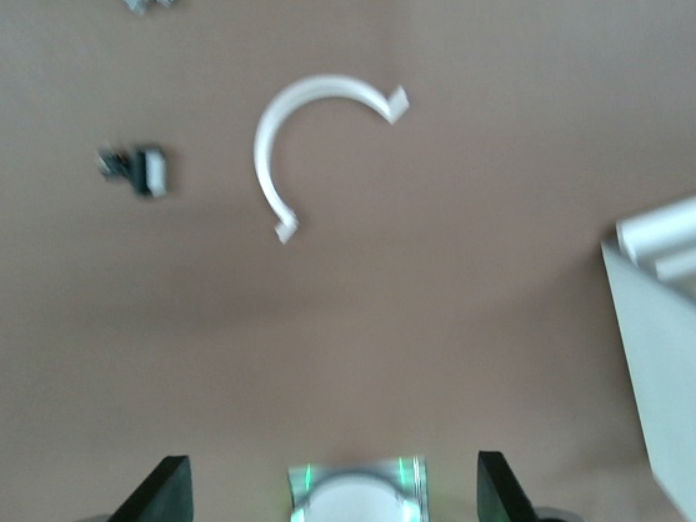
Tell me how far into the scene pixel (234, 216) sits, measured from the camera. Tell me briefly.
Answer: Maybe 0.546 m.
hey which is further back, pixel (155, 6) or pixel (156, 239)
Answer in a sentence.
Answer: That would be pixel (156, 239).
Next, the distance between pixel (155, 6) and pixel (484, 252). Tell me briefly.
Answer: About 0.420 m.
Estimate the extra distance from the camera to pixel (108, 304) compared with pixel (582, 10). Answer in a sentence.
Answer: The gap is 0.120 m.
